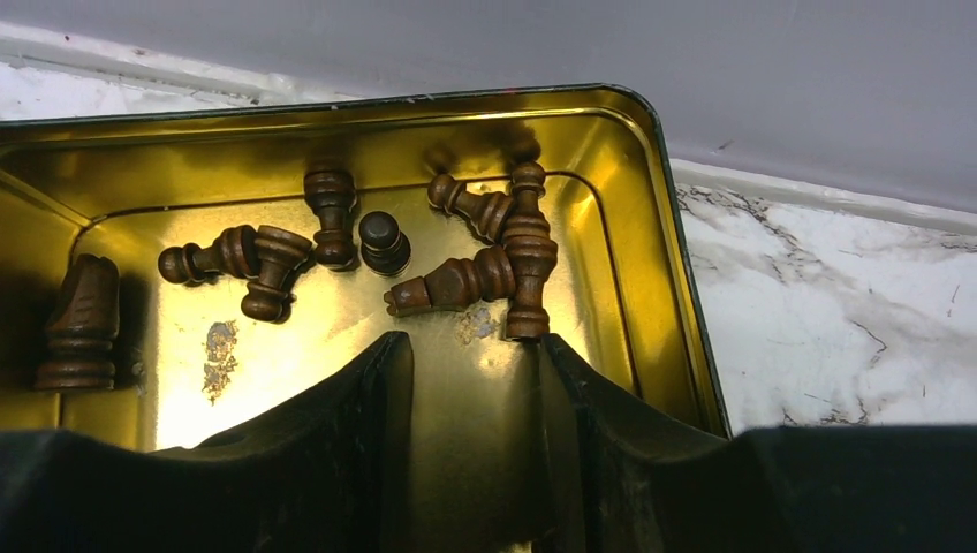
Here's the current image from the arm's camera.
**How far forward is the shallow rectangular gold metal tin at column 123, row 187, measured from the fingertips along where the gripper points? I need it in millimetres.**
31

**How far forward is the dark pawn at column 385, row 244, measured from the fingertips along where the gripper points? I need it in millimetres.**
21

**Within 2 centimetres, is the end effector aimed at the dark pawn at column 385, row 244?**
no

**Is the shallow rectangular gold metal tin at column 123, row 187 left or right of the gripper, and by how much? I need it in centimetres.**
10.1 left

